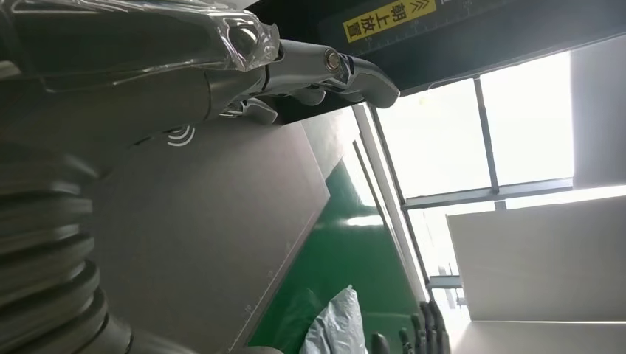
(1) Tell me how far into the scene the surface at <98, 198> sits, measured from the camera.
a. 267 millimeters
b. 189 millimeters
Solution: b
